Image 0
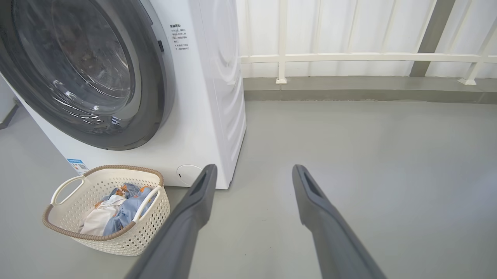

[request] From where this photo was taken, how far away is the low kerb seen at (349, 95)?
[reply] Around 44.7 inches
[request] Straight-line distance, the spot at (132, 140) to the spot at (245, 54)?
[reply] Around 36.5 inches
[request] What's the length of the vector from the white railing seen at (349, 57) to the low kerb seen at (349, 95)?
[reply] Around 8.4 inches
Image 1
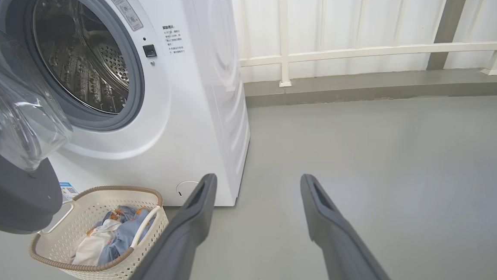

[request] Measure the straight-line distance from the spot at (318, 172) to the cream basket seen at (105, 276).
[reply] Around 24.7 inches
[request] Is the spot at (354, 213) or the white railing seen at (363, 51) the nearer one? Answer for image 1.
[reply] The spot at (354, 213)
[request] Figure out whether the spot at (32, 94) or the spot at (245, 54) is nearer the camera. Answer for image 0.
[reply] The spot at (32, 94)
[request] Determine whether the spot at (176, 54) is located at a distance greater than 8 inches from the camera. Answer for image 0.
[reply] Yep
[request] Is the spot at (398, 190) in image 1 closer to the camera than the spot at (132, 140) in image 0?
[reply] Nope
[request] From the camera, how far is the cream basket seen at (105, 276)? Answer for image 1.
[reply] Around 16.0 inches
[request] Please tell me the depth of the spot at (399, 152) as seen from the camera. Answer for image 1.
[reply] Around 29.7 inches
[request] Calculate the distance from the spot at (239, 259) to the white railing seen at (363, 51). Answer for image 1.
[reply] Around 44.5 inches
